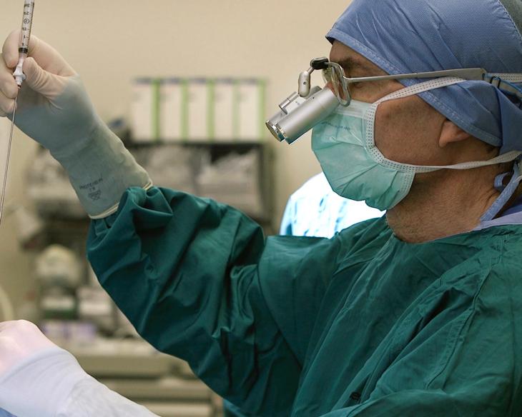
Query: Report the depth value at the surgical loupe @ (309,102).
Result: 113.1 centimeters
